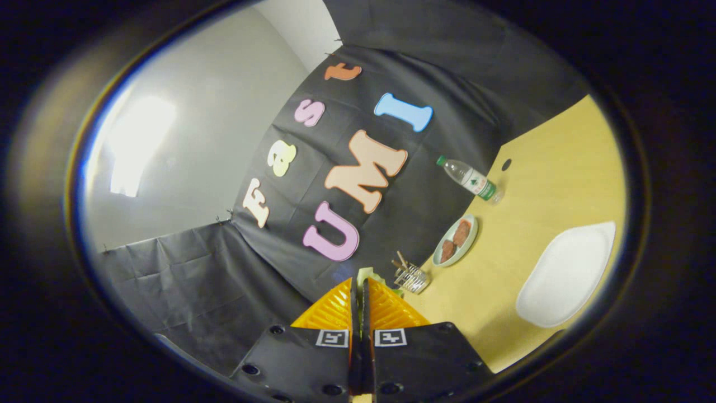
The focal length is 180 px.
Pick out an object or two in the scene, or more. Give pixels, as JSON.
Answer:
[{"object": "white tray", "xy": [565, 274]}, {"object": "yellow table", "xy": [537, 184]}, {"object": "plastic water bottle", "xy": [470, 179]}]

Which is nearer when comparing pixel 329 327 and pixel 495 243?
pixel 329 327

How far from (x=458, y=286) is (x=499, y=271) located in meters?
0.133

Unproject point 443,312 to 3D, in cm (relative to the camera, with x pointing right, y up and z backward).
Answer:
(18.2, -26.8, -32.4)

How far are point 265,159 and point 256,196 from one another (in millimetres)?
307

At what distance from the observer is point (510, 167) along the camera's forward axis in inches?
17.82

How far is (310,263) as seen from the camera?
1.044 metres

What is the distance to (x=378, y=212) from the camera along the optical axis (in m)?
0.913

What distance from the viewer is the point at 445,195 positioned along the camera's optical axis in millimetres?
797

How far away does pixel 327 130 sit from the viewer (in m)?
0.958

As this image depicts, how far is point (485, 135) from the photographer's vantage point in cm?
65.4

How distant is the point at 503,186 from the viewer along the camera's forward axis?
448mm

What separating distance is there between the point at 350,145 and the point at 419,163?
1.237 ft

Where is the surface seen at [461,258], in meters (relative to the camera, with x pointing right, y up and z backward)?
(0.283, -0.164, -0.459)

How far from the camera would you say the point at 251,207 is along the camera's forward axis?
1197 millimetres

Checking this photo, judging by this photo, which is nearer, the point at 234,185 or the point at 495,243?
the point at 495,243

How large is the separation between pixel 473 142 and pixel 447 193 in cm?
31.0

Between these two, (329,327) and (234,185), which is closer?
(329,327)
